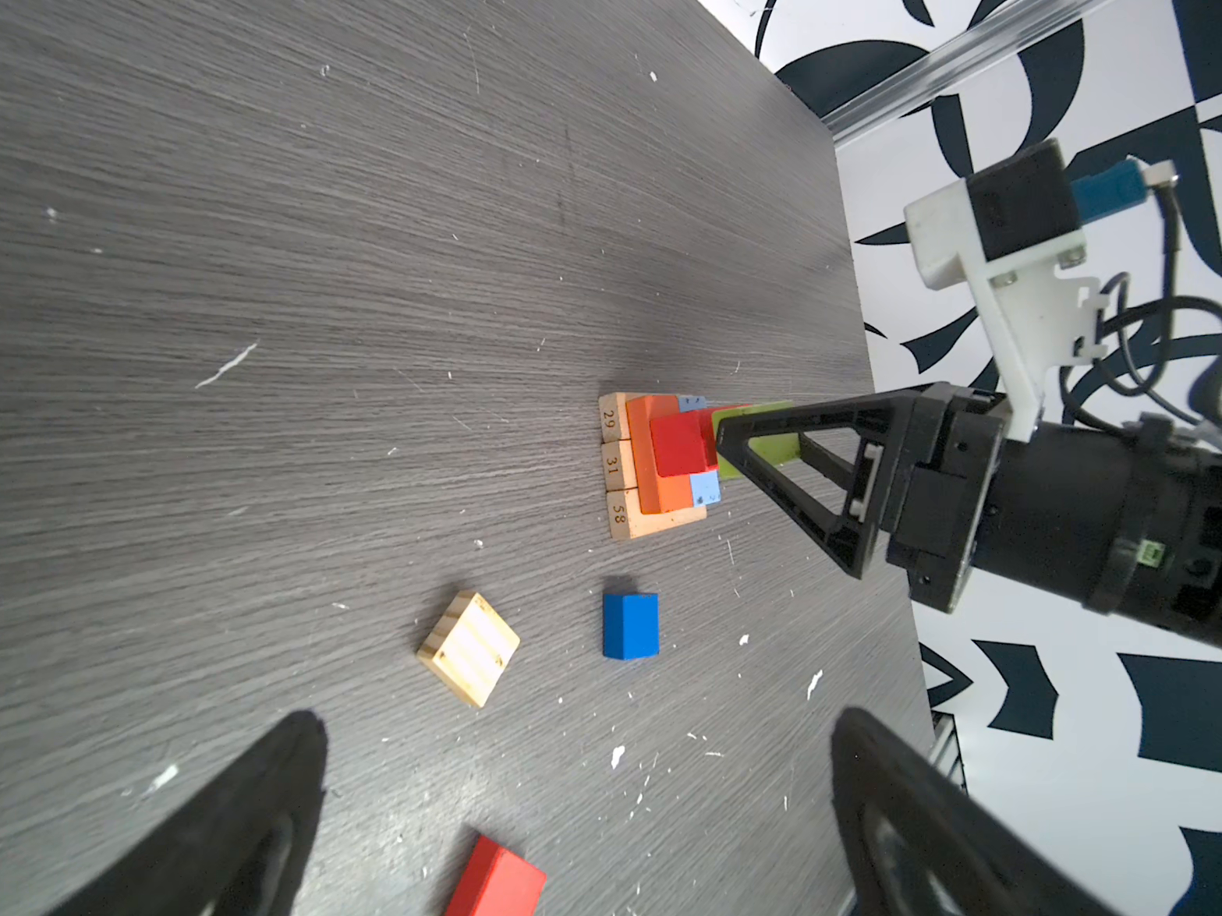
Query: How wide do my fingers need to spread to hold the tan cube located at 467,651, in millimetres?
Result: 32 mm.
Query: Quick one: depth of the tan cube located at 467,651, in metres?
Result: 0.203 m.
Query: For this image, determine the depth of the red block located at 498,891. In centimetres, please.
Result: 19.8 cm.
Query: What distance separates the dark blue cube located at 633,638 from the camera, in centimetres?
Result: 26.7 cm.
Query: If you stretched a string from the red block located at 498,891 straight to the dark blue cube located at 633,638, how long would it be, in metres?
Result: 0.112 m.
